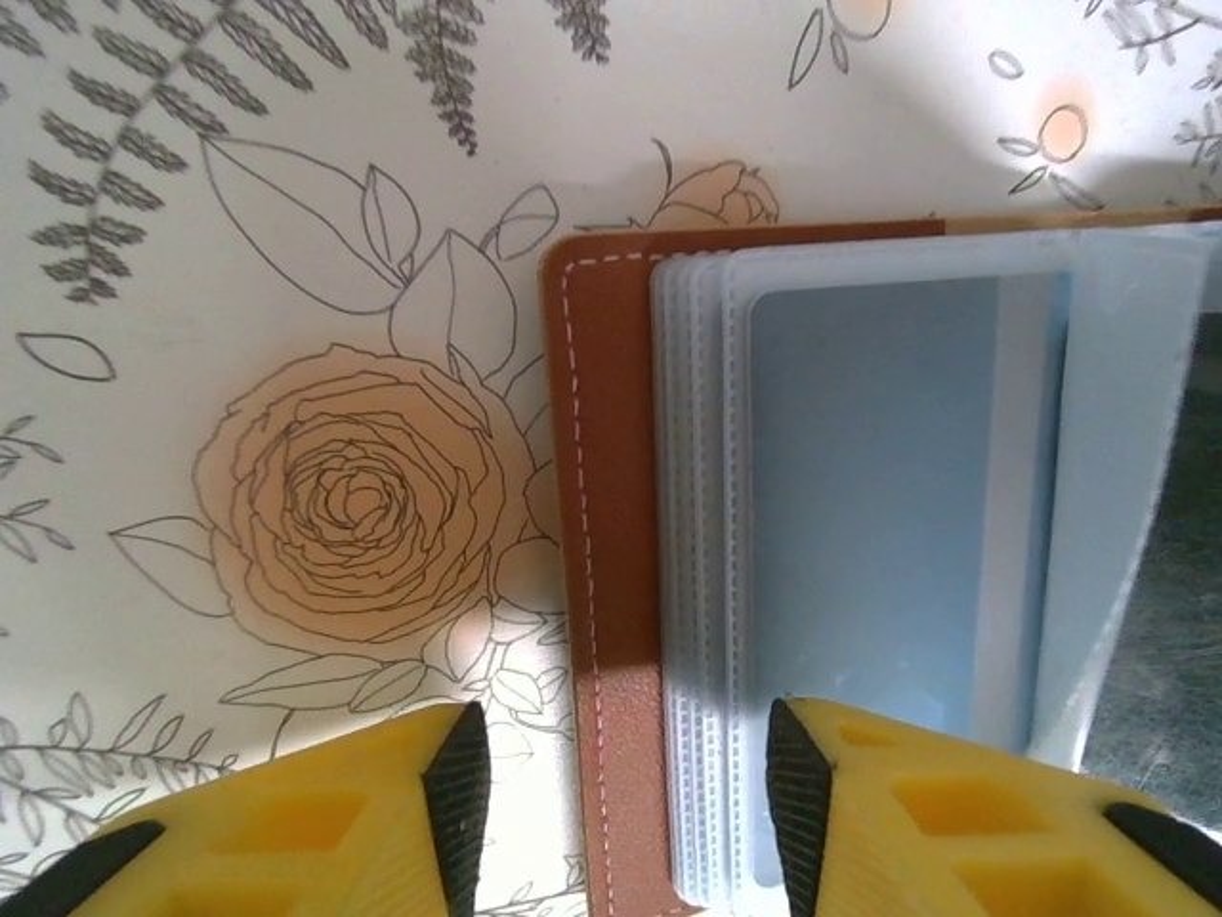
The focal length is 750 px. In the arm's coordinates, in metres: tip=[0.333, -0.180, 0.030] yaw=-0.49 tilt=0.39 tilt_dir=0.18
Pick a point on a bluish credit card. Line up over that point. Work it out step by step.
Bluish credit card: pixel (879, 497)
Spot straight below the gripper: (601, 681)
Offset right in the image ≈ 0.040 m
Offset up in the image ≈ 0.025 m
Image right, in the arm's axes = (cos(yaw), sin(yaw)) = (cos(-0.49), sin(-0.49)) = (0.882, -0.471)
Image up, in the arm's axes = (-sin(yaw), cos(yaw)) = (0.471, 0.882)
Move = offset right × image right + offset up × image up = 0.040 × (0.882, -0.471) + 0.025 × (0.471, 0.882) = (0.047, 0.003) m
Target = tip + move = (0.333, -0.180) + (0.047, 0.003) = (0.380, -0.177) m
Length of the move = √(0.047² + 0.003²) = 0.047 m
Already lined up (within 0.02 m)? 0.047 ≥ 0.02, so no
